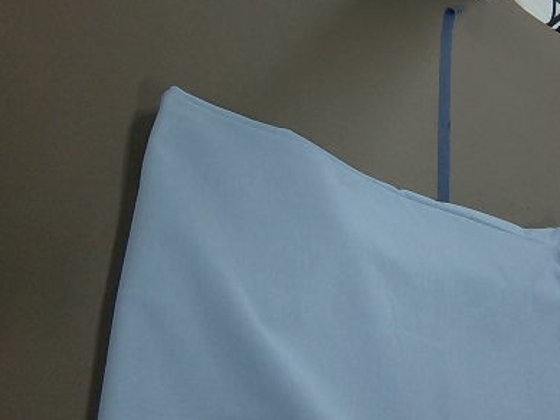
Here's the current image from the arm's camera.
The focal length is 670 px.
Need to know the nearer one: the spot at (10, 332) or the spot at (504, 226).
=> The spot at (10, 332)
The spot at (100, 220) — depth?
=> 291 mm
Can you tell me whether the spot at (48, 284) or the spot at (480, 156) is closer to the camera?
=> The spot at (48, 284)
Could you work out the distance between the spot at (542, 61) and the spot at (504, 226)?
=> 178 mm
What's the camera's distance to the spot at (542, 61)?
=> 524 mm
